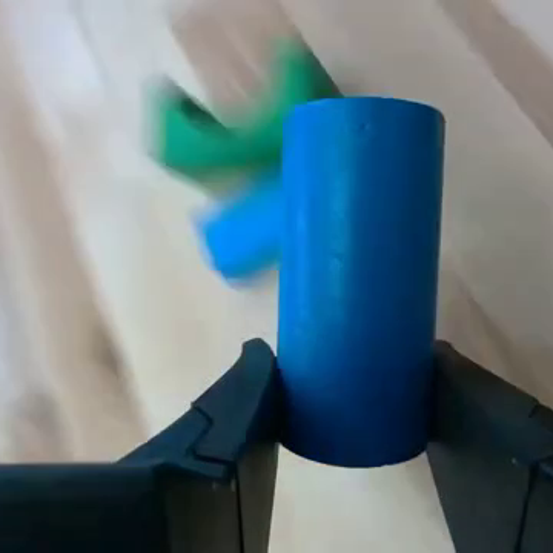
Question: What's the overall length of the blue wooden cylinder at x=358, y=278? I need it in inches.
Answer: 2.4

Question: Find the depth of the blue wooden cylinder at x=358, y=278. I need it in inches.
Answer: 3.3

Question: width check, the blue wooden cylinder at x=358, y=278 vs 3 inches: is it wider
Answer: No.

